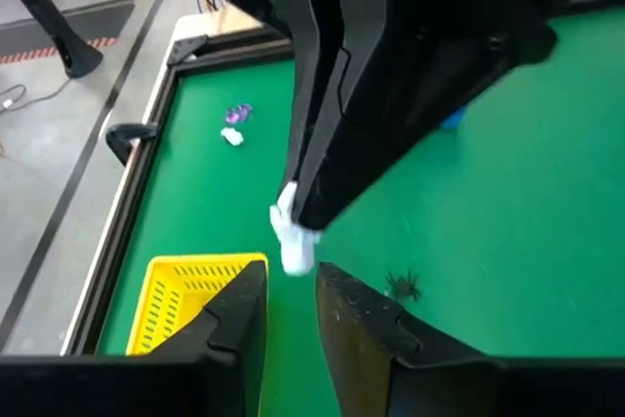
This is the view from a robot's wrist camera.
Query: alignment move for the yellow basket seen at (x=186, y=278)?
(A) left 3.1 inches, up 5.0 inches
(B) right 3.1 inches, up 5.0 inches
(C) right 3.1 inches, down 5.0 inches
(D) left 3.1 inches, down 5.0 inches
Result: D
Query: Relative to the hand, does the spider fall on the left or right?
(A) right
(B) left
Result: A
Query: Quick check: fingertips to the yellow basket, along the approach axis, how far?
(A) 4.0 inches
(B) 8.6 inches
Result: B
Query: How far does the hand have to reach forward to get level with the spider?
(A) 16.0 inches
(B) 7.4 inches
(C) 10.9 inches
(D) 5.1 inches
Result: B
